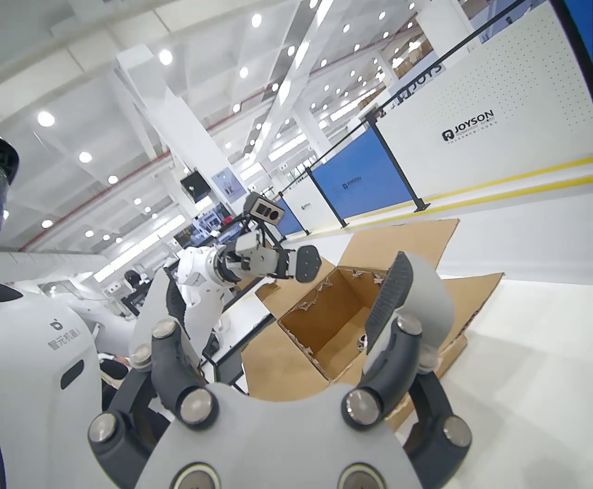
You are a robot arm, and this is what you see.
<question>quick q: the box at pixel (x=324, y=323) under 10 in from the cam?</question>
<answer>No</answer>
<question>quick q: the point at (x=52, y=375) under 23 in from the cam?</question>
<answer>Yes</answer>
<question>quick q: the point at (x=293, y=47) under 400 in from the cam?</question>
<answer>Yes</answer>
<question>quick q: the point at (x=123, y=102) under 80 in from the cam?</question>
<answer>No</answer>
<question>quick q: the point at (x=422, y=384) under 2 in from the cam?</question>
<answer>No</answer>
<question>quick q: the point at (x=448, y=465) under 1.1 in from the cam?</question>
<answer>No</answer>
